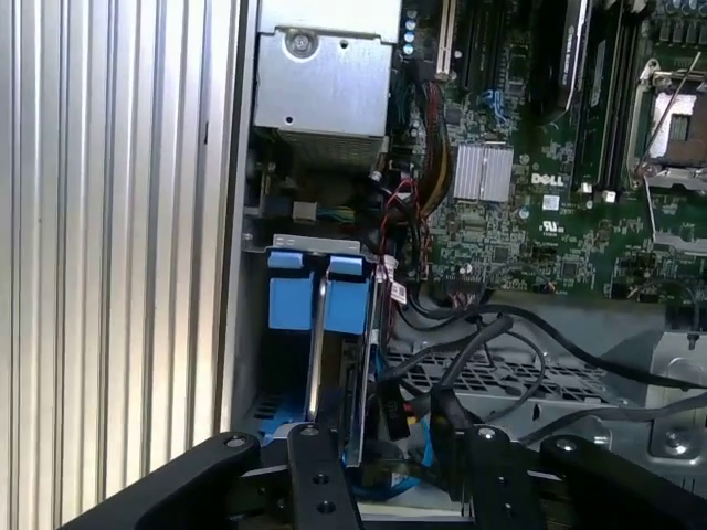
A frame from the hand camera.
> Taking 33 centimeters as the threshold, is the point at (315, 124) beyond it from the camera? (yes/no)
no
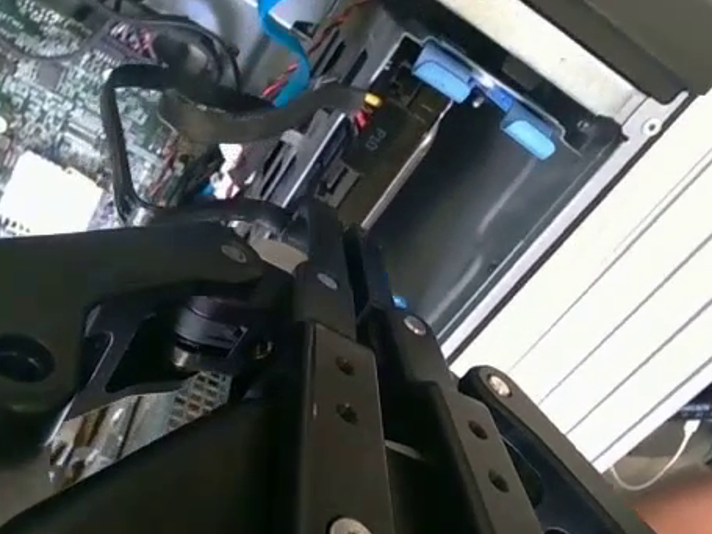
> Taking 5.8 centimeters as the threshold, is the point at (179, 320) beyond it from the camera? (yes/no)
yes
